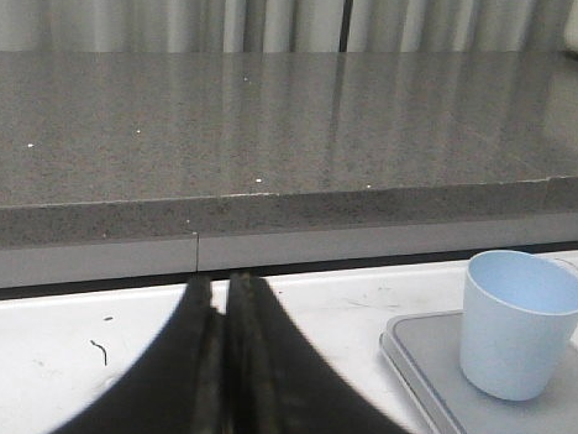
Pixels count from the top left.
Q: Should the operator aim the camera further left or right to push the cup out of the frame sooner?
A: Left.
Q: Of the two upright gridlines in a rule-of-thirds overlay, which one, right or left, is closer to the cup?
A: Right.
